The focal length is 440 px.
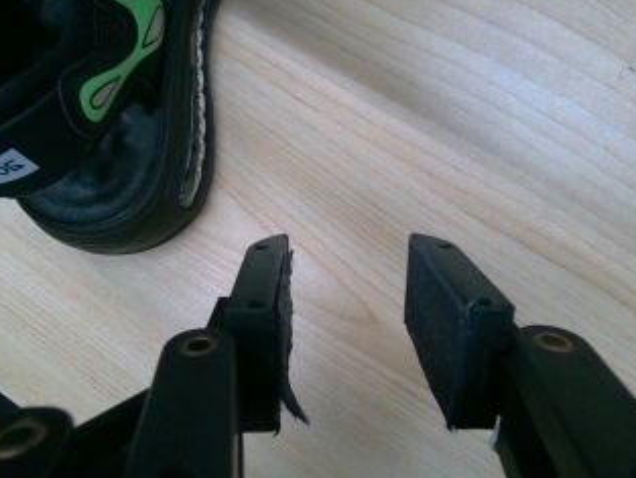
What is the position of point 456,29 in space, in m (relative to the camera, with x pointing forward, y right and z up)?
(0.165, 0.052, 0.078)

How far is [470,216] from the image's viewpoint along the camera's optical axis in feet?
0.546

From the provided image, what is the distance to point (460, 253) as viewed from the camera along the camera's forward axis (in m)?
0.092

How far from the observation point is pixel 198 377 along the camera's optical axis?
62 mm

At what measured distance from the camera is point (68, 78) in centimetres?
10.6

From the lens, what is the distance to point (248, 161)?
0.174 meters

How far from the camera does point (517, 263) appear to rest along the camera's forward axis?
165mm

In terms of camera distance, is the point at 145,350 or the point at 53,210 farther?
the point at 145,350

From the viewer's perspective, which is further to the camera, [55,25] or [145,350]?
[145,350]

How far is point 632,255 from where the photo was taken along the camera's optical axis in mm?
161

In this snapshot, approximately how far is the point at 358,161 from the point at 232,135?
5.1cm

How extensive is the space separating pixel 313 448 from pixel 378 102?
0.450 feet

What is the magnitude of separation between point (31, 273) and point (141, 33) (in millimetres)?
116

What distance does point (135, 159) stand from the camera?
146 millimetres

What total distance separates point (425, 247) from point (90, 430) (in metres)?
0.069

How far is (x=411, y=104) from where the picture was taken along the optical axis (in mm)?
167

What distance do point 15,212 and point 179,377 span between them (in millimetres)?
167

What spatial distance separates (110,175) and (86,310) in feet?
0.222

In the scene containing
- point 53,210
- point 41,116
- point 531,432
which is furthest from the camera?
point 53,210

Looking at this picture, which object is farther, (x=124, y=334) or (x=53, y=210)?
(x=124, y=334)

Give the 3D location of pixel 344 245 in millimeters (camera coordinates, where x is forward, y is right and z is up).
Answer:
(171, 10, -2)

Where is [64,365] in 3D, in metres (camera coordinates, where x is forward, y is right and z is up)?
(0.184, -0.107, -0.053)

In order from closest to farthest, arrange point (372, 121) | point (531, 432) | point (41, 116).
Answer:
point (531, 432) < point (41, 116) < point (372, 121)
